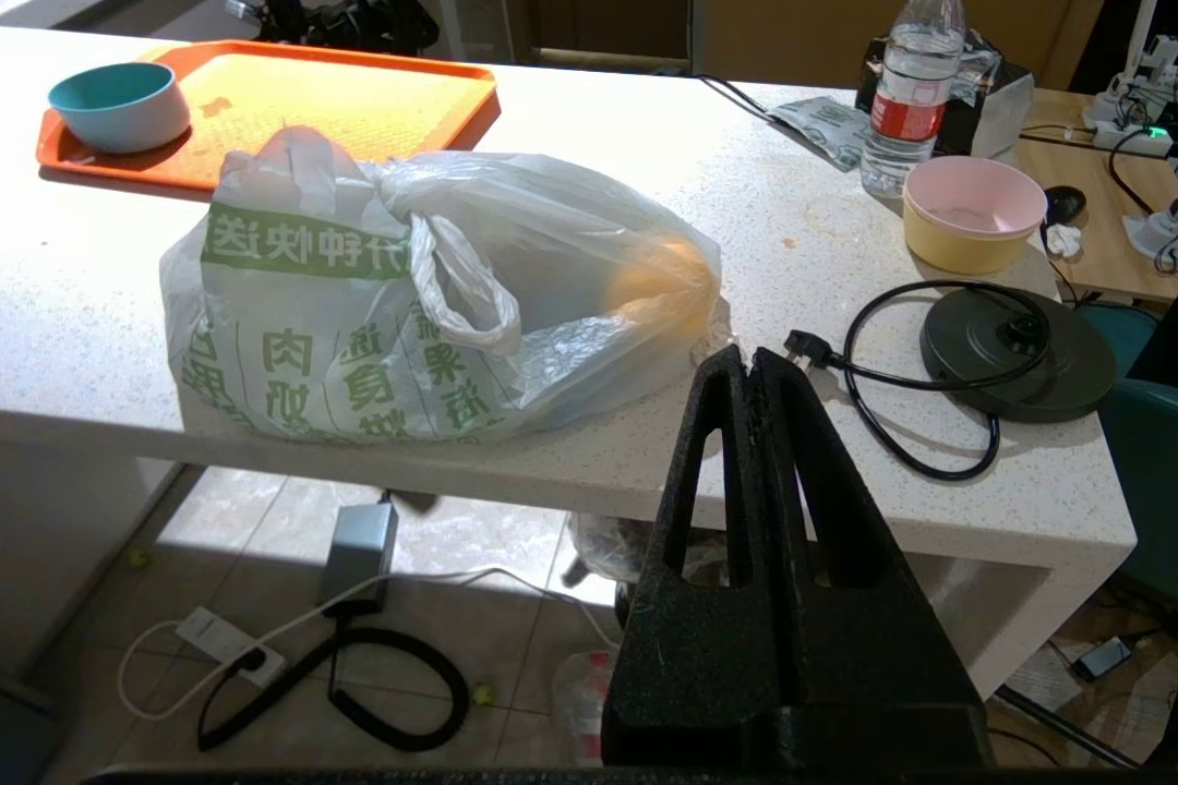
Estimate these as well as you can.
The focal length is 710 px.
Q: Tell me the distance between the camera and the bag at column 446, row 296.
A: Roughly 0.384m from the viewpoint.
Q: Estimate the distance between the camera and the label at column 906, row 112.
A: The depth is 0.645m.
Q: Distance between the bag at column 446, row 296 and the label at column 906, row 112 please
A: Estimated: 0.463m.
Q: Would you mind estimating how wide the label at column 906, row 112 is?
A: Probably around 0.063m.
